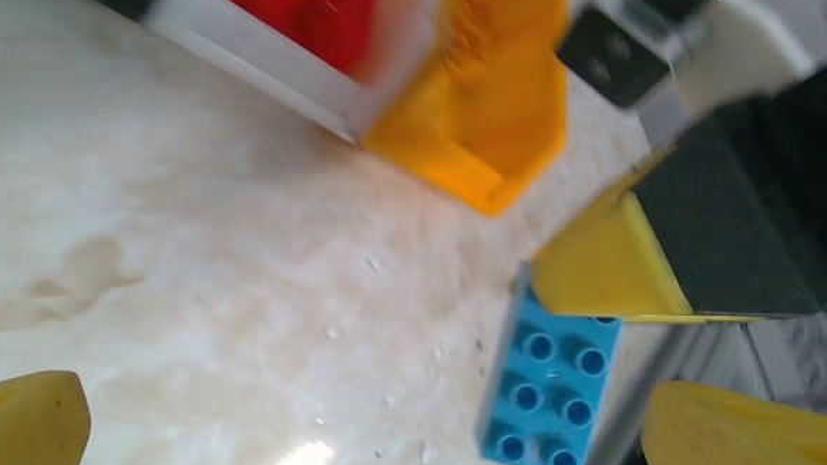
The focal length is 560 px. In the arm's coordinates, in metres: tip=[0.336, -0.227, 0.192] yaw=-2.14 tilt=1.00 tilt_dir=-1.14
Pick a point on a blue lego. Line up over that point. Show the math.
Blue lego: pixel (552, 360)
Where the gripper would land: (79, 395)
Error right in the image ~ 0.093 m
Error up in the image ~ 0.012 m
Image right, in the arm's axes = (cos(yaw), sin(yaw)) = (cos(-2.14), sin(-2.14)) = (-0.539, -0.842)
Image up, in the arm's axes = (-sin(yaw), cos(yaw)) = (0.842, -0.539)
Move = error right * image right + error up * image up = 0.093 * (-0.539, -0.842) + 0.012 * (0.842, -0.539) = (-0.040, -0.085) m
Goal = tip + move = (0.336, -0.227) + (-0.040, -0.085) = (0.296, -0.312) m
Length of the move = sqrt((-0.040)**2 + (-0.085)**2) = 0.094 m
Already lined up (within 0.02 m)? 0.094 >= 0.02, so no
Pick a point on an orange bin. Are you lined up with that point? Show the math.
Orange bin: pixel (474, 125)
Where the gripper would land: (79, 395)
Error right in the image ~ 0.229 m
Error up in the image ~ 0.184 m
Image right, in the arm's axes = (cos(yaw), sin(yaw)) = (cos(-2.14), sin(-2.14)) = (-0.539, -0.842)
Image up, in the arm's axes = (-sin(yaw), cos(yaw)) = (0.842, -0.539)
Move = error right * image right + error up * image up = 0.229 * (-0.539, -0.842) + 0.184 * (0.842, -0.539) = (0.031, -0.292) m
Goal = tip + move = (0.336, -0.227) + (0.031, -0.292) = (0.367, -0.519) m
Length of the move = sqrt(0.031**2 + (-0.292)**2) = 0.294 m
Lined up (within 0.02 m)? 0.294 >= 0.02, so no
